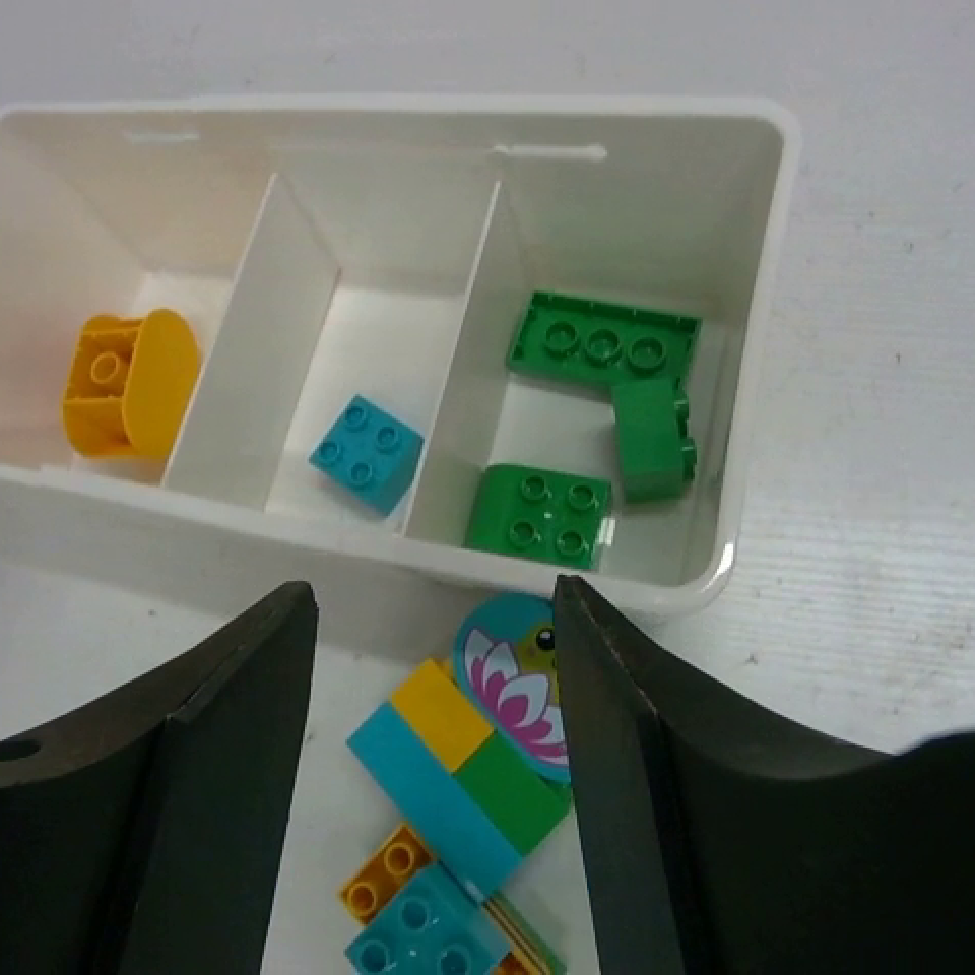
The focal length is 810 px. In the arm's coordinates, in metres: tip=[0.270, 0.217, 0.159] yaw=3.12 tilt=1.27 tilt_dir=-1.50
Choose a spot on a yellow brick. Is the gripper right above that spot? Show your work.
Yellow brick: pixel (427, 699)
Spot straight below the gripper: (543, 681)
Gap right in the picture ≈ -0.037 m
Gap up in the picture ≈ -0.004 m
Picture right, in the arm's axes = (cos(yaw), sin(yaw)) = (cos(3.12), sin(3.12)) = (-1.000, 0.022)
Picture up, in the arm's axes = (-sin(yaw), cos(yaw)) = (-0.022, -1.000)
Move = gap right × picture right + gap up × picture up = -0.037 × (-1.000, 0.022) + (-0.004) × (-0.022, -1.000) = (0.037, 0.003) m
New position = tip + move = (0.270, 0.217) + (0.037, 0.003) = (0.307, 0.220) m
Distance to move = √(0.037² + 0.003²) = 0.037 m
Lined up (within 0.02 m)? 0.037 ≥ 0.02, so no
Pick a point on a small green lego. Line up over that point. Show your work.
Small green lego: pixel (657, 451)
Spot straight below the gripper: (543, 681)
Gap right in the picture ≈ 0.041 m
Gap up in the picture ≈ 0.068 m
Picture right, in the arm's axes = (cos(yaw), sin(yaw)) = (cos(3.12), sin(3.12)) = (-1.000, 0.022)
Picture up, in the arm's axes = (-sin(yaw), cos(yaw)) = (-0.022, -1.000)
Move = gap right × picture right + gap up × picture up = 0.041 × (-1.000, 0.022) + 0.068 × (-0.022, -1.000) = (-0.042, -0.067) m
New position = tip + move = (0.270, 0.217) + (-0.042, -0.067) = (0.228, 0.150) m
Distance to move = √((-0.042)² + (-0.067)²) = 0.079 m
Lined up before the move (within 0.02 m)? 0.079 ≥ 0.02, so no
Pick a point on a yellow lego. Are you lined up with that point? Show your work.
Yellow lego: pixel (135, 370)
Spot straight below the gripper: (543, 681)
Gap right in the picture ≈ -0.150 m
Gap up in the picture ≈ 0.123 m
Picture right, in the arm's axes = (cos(yaw), sin(yaw)) = (cos(3.12), sin(3.12)) = (-1.000, 0.022)
Picture up, in the arm's axes = (-sin(yaw), cos(yaw)) = (-0.022, -1.000)
Move = gap right × picture right + gap up × picture up = -0.150 × (-1.000, 0.022) + 0.123 × (-0.022, -1.000) = (0.147, -0.126) m
New position = tip + move = (0.270, 0.217) + (0.147, -0.126) = (0.417, 0.091) m
Distance to move = √(0.147² + (-0.126)²) = 0.194 m
Lined up (within 0.02 m)? 0.194 ≥ 0.02, so no
